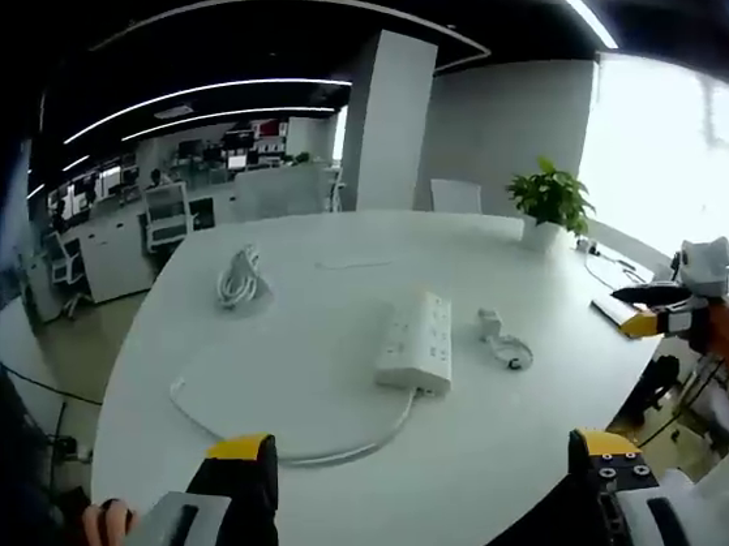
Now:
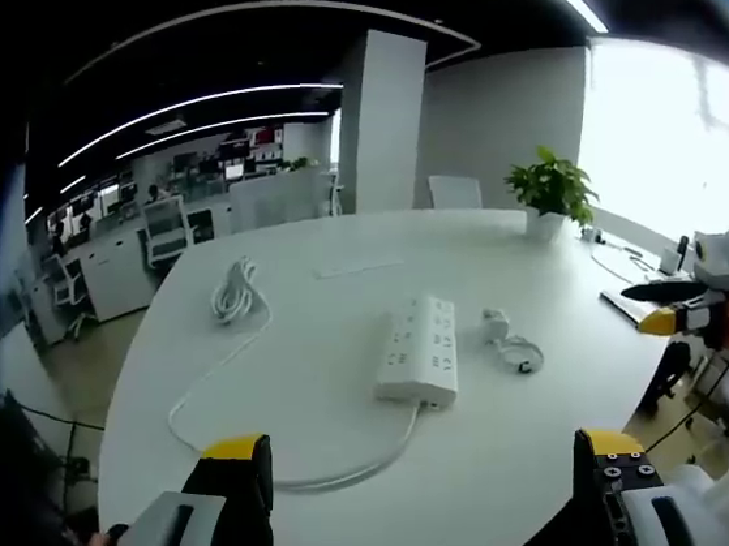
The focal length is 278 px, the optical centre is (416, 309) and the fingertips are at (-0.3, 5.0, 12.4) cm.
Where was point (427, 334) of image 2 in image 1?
[425, 326]
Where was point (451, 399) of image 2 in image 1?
[446, 388]
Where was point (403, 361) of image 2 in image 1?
[401, 350]
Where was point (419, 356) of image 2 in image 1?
[417, 346]
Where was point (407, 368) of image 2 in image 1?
[405, 356]
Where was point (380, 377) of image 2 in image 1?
[378, 363]
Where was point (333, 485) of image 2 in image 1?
[330, 461]
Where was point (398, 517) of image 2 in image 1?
[392, 495]
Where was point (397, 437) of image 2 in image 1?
[392, 419]
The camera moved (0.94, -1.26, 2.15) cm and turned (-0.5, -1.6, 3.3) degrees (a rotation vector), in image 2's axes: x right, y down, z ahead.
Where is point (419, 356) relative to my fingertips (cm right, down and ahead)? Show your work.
In image 1: (417, 346)
Lens distortion: small
Corrected for the turn = (417, 346) rotated by (0.5, 1.6, -3.3) degrees = (427, 343)
Shift in y = 343 - 356 = -13 px
Pixels from centre = 343 - 309 = 34 px
Depth = (focal length * move down - pixels from centre * move ahead) / shift = (278 * (-1.26) - 34 * 2.15) / (-13) = (-350.28 - 73.1) / (-13) = -423.38 / (-13) = 32.6 cm
Right of the camera = (x - centre x) * depth / focal length = (419 - 416) * 32.6 / 278 = 0.4 cm
Down from the camera = (y - centre y) * depth / focal length = (356 - 309) * 32.6 / 278 = 5.5 cm
Offset = (right, down, depth) - fingertips = (0.4, 5.5, 32.6) - (-0.3, 5.0, 12.4) = (0.7, 0.5, 20.2) cm
Between the fingers? no
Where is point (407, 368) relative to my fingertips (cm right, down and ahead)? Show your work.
In image 1: (405, 356)
Lens distortion: small
Corrected for the turn = (405, 356) rotated by (0.5, 1.6, -3.3) degrees = (415, 354)
Shift in y = 354 - 368 = -14 px
Pixels from centre = 354 - 309 = 45 px
Depth = (focal length * move down - pixels from centre * move ahead) / shift = (278 * (-1.26) - 45 * 2.15) / (-14) = (-350.28 - 96.75) / (-14) = -447.03 / (-14) = 31.9 cm
Right of the camera = (x - centre x) * depth / focal length = (407 - 416) * 31.9 / 278 = -1.0 cm
Down from the camera = (y - centre y) * depth / focal length = (368 - 309) * 31.9 / 278 = 6.8 cm
Offset = (right, down, depth) - fingertips = (-1.0, 6.8, 31.9) - (-0.3, 5.0, 12.4) = (-0.7, 1.8, 19.5) cm
Between the fingers? no
